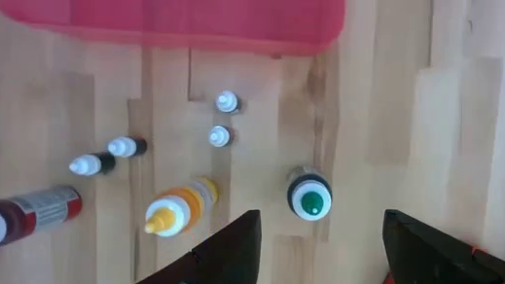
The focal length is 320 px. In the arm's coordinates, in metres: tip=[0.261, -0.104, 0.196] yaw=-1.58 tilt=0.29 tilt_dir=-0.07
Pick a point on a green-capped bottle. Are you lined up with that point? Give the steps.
Green-capped bottle: pixel (308, 197)
Spot straight below the gripper: (312, 190)
Error right in the picture ≈ -0.002 m
Error up in the picture ≈ -0.005 m
Picture right, in the arm's axes = (cos(yaw), sin(yaw)) = (cos(-1.58), sin(-1.58)) = (-0.009, -1.000)
Picture up, in the arm's axes = (-sin(yaw), cos(yaw)) = (1.000, -0.009)
Move = error right × picture right + error up × picture up = -0.002 × (-0.009, -1.000) + (-0.005) × (1.000, -0.009) = (-0.005, 0.002) m
New position = tip + move = (0.261, -0.104) + (-0.005, 0.002) = (0.256, -0.102) m
Length of the move = √((-0.005)² + 0.002²) = 0.005 m
Lined up (within 0.02 m)? 0.005 < 0.02, so yes
